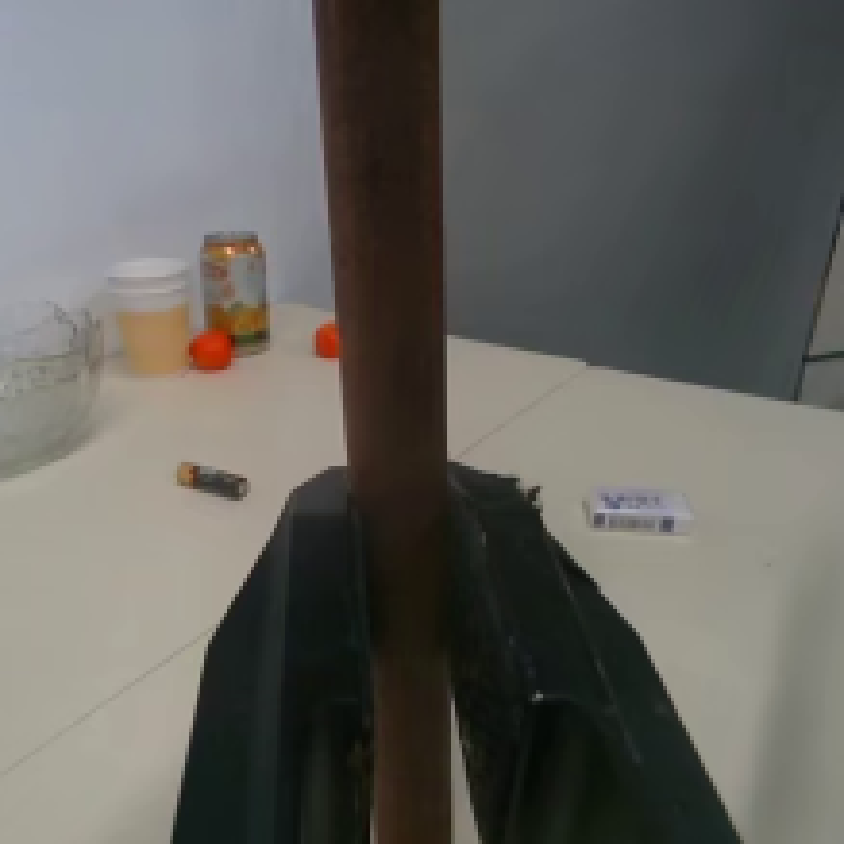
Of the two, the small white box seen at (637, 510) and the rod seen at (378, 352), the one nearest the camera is the rod.
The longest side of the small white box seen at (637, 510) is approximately 5.4 centimeters.
